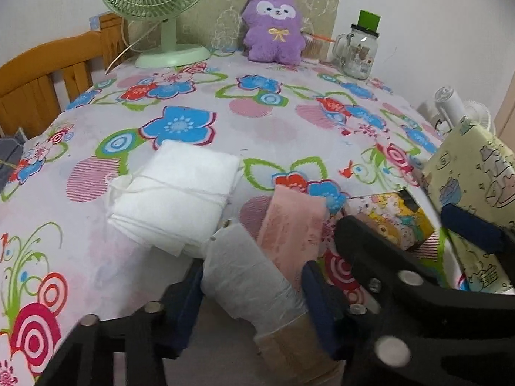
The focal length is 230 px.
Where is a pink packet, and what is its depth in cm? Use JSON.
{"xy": [293, 230], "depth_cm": 14.1}
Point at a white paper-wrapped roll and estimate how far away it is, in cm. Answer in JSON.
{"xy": [250, 276], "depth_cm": 10.5}
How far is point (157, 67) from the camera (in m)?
0.364
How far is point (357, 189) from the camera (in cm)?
18.7
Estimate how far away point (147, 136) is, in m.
0.206
